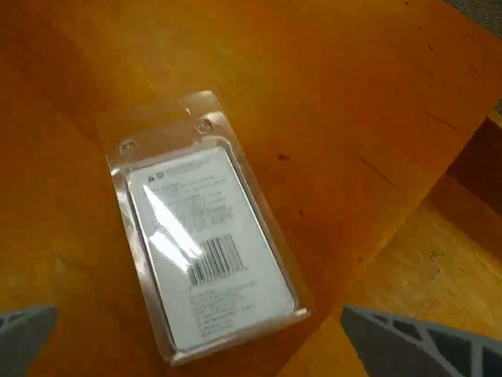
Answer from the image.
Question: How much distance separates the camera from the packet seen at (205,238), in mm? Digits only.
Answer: 214

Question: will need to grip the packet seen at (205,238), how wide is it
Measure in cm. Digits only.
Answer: 7.4

